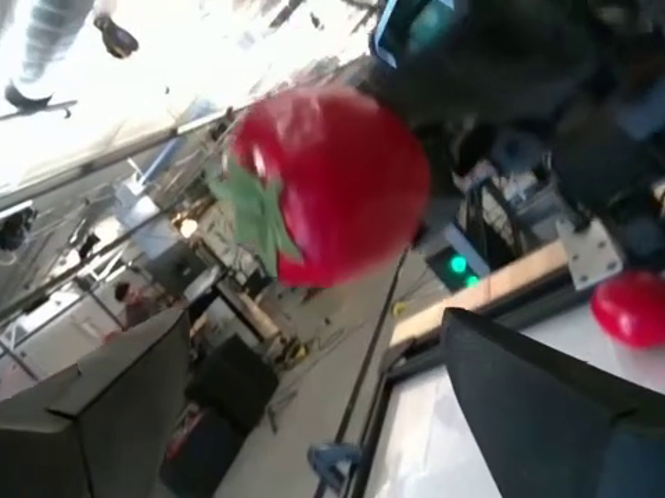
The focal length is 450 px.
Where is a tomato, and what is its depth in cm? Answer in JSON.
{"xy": [639, 305], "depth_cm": 37.5}
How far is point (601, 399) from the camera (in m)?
0.06
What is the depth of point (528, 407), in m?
0.07
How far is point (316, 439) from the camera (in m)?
2.53
